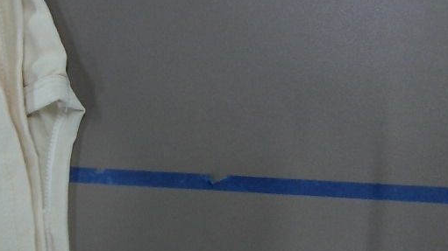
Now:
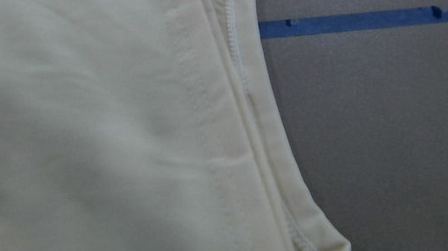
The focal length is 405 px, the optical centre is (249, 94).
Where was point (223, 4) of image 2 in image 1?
[46, 150]
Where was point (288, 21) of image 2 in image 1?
[94, 170]
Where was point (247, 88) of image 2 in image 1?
[50, 228]
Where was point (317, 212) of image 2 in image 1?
out of view
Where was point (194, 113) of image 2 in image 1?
[7, 244]
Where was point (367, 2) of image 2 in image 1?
[160, 162]
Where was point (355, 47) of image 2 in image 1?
[140, 201]
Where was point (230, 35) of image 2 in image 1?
[46, 180]
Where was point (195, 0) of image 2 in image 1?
[18, 154]
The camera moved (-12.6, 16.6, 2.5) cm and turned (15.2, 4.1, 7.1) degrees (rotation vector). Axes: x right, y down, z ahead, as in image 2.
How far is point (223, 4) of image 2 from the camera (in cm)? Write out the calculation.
In image 1: (46, 150)
Lens distortion: small
Corrected for the turn = (46, 150) rotated by (-15.2, -4.1, -7.1) degrees = (5, 302)
Parallax in y = 302 - 4 = 298 px
Pixels from centre = 302 - 94 = 208 px
Depth = (focal length * move down - pixels from centre * move ahead) / parallax = (405 * 16.6 - 208 * 2.5) / 298 = (6723 - 520) / 298 = 6203 / 298 = 20.8 cm
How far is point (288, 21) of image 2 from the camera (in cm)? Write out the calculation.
In image 1: (94, 170)
Lens distortion: small
Corrected for the turn = (94, 170) rotated by (-15.2, -4.1, -7.1) degrees = (61, 319)
Parallax in y = 319 - 21 = 298 px
Pixels from centre = 319 - 94 = 225 px
Depth = (focal length * move down - pixels from centre * move ahead) / parallax = (405 * 16.6 - 225 * 2.5) / 298 = (6723 - 562.5) / 298 = 6160.5 / 298 = 20.7 cm
